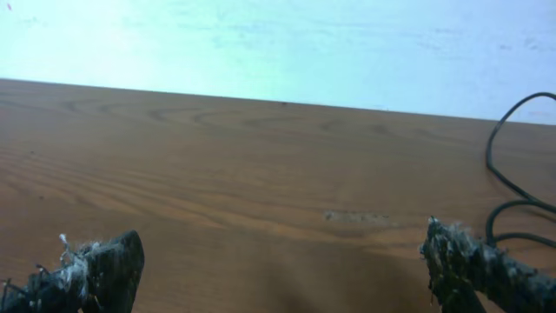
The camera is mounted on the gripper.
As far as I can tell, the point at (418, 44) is 49.2 cm from the camera.
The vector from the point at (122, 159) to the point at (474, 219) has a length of 47.7 cm.
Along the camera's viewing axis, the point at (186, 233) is 30.6 cm out.
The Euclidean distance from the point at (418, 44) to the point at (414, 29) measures 2.8 cm.
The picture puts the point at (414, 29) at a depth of 48.0 cm.
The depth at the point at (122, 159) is 42.0 cm.
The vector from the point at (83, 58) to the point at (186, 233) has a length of 56.8 cm.
